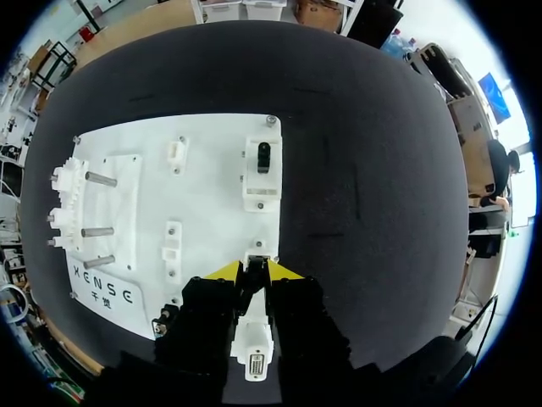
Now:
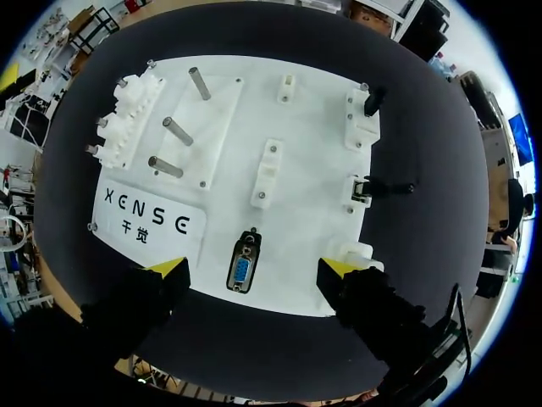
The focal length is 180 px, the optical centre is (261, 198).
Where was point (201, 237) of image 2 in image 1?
[142, 306]
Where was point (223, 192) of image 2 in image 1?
[146, 272]
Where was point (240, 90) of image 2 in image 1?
[139, 168]
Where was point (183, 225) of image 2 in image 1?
[128, 296]
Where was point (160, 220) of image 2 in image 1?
[113, 293]
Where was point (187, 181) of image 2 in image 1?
[119, 265]
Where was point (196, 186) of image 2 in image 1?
[126, 269]
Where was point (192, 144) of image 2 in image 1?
[114, 233]
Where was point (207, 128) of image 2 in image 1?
[120, 217]
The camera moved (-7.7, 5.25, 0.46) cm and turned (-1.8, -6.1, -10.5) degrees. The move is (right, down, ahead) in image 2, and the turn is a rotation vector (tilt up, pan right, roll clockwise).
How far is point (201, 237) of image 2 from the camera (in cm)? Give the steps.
Same point in image 1: (142, 306)
Lens distortion: too large to triangulate
Estimated depth ≈ 14.5 cm
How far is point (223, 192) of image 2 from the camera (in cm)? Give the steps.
Same point in image 1: (146, 272)
Lens distortion: too large to triangulate
Estimated depth ≈ 14.9 cm
